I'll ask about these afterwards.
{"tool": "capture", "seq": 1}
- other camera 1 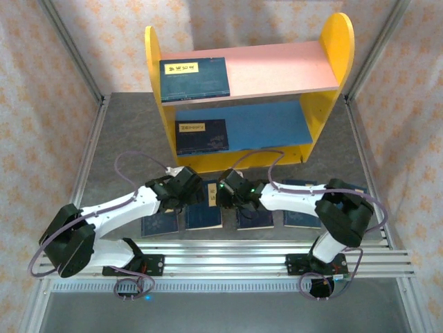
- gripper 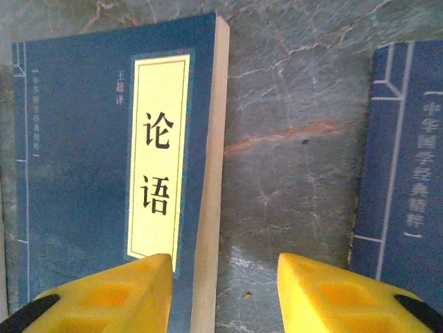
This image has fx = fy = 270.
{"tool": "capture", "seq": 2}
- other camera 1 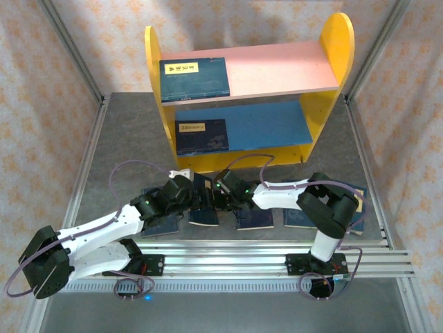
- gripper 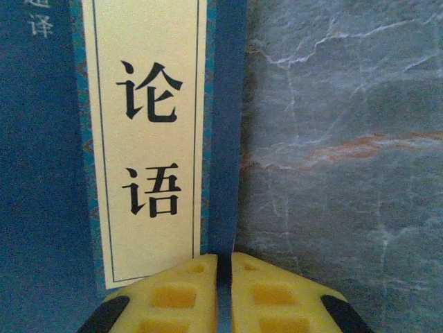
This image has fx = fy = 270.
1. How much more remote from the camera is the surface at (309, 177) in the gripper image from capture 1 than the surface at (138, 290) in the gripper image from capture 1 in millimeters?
Around 43 millimetres deeper.
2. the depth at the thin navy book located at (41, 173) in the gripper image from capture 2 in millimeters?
It's about 68 millimetres away.
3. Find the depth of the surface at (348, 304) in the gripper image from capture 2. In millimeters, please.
Approximately 60 millimetres.
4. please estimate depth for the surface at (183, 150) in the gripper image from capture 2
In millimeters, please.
It's 78 millimetres away.
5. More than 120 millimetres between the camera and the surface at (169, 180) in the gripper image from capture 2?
no
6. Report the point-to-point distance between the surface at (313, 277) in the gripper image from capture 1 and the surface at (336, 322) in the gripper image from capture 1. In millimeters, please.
Close to 18 millimetres.
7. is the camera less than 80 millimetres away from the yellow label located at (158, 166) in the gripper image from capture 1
no
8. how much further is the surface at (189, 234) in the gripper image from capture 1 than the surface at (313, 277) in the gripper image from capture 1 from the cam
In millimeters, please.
Approximately 45 millimetres.
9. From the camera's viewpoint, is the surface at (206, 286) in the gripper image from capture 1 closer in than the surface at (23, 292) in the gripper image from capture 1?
yes
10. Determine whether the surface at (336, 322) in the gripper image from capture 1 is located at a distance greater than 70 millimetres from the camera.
no
